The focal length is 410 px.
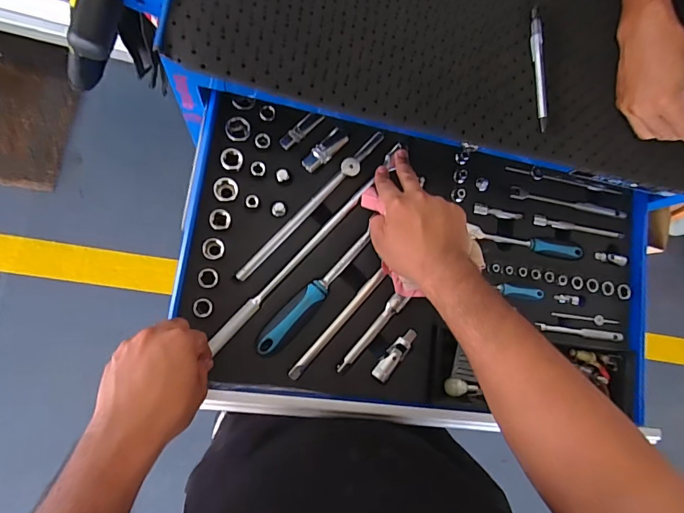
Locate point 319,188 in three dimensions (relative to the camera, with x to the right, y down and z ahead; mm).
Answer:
(-26, -81, 495)

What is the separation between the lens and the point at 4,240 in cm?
121.8

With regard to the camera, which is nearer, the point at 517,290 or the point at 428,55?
the point at 428,55

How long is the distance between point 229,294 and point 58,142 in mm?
1179

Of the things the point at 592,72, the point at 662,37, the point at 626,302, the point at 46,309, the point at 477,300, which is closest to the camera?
the point at 477,300

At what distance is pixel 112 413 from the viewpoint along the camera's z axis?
32.3 centimetres

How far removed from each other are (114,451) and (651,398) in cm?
246.2

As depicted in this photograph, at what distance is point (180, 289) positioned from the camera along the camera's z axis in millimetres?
439

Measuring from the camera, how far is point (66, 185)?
1286mm

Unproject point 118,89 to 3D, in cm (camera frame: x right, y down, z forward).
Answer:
(-65.6, -49.2, 124.2)

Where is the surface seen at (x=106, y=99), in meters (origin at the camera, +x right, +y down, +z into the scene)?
(-0.701, -0.468, 1.262)

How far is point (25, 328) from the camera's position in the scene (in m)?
1.25

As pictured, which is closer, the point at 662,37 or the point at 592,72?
the point at 662,37

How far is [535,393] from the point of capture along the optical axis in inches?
12.71

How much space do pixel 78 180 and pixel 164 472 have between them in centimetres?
98.1

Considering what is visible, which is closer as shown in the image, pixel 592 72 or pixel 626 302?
pixel 592 72

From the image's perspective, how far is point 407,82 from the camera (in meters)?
0.44

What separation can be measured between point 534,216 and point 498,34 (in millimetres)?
230

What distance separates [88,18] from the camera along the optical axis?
42.2cm

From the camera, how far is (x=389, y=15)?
0.45 metres

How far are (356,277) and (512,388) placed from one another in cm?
21.7

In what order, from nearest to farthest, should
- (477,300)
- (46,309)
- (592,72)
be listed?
1. (477,300)
2. (592,72)
3. (46,309)

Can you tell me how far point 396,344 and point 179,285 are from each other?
0.25m
